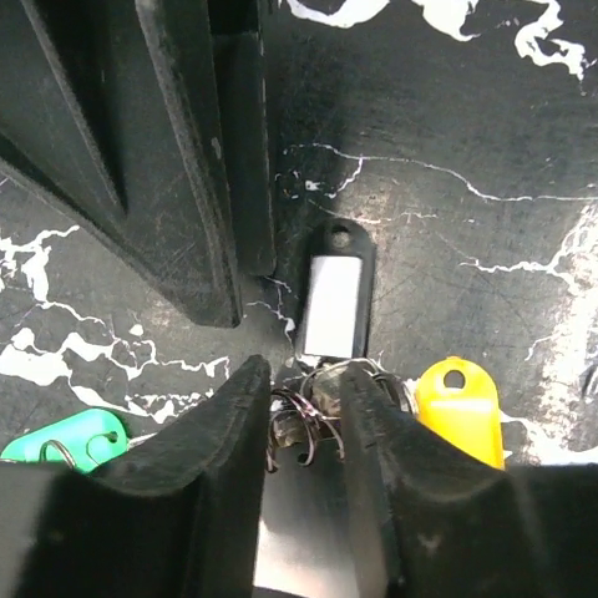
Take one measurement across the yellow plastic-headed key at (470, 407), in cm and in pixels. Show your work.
True size ≈ 2.5 cm
Opposite edges: (421, 376), (500, 427)
Apparent size = √((500 − 421)² + (427 − 376)²) = 94 px
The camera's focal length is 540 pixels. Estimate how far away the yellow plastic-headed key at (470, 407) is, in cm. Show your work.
Depth = focal length × true size / apparent size = 540 × 2.5 / 94 = 14.4 cm
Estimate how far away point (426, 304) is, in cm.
15.6
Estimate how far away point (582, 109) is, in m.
0.155
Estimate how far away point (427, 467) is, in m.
0.075
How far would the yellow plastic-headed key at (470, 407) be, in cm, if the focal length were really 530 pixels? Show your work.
Depth = focal length × true size / apparent size = 530 × 2.5 / 94 = 14.1 cm
